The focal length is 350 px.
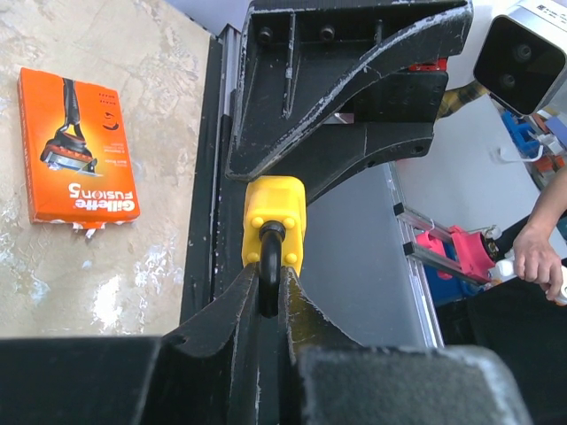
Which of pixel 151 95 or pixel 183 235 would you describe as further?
pixel 151 95

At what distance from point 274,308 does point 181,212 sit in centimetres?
38.8

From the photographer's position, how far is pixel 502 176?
2.225 meters

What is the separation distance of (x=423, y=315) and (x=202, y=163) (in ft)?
1.872

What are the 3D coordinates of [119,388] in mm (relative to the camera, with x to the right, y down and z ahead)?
(-15, 16, 31)

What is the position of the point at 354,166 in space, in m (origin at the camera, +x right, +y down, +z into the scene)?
(0.040, -0.029, 0.209)

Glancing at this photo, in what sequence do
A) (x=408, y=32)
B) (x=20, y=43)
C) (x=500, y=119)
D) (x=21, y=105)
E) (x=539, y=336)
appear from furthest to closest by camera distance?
(x=500, y=119), (x=539, y=336), (x=20, y=43), (x=21, y=105), (x=408, y=32)

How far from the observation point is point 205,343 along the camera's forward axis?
0.230 ft

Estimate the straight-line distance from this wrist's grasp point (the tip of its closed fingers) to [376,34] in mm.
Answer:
115

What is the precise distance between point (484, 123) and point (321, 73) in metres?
2.725

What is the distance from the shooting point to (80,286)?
33.7 centimetres

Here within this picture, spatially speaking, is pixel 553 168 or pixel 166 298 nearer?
pixel 166 298

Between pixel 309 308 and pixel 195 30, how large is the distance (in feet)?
2.285

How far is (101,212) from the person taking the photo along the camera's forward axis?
0.359 m

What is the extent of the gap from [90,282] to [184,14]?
1.873 ft

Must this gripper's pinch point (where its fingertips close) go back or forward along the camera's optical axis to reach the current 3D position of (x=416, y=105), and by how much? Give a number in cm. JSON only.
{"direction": "forward", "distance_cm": 5.2}

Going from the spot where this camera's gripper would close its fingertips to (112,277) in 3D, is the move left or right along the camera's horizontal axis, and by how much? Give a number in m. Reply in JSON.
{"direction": "left", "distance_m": 0.178}

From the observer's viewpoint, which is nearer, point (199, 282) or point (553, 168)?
point (199, 282)

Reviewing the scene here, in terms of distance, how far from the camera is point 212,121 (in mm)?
575

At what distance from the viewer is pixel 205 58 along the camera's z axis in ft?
2.083

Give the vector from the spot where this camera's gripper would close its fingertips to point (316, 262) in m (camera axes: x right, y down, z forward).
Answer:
(0.055, 0.056, 0.441)

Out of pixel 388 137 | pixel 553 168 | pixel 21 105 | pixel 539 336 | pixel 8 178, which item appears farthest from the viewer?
pixel 553 168

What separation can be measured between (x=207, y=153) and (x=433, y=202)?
2.278 metres

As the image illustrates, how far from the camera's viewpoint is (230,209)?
511 mm

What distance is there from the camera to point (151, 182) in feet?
1.454

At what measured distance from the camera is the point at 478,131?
2442 mm

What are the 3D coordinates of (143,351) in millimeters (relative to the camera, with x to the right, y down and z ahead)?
(-14, 13, 33)
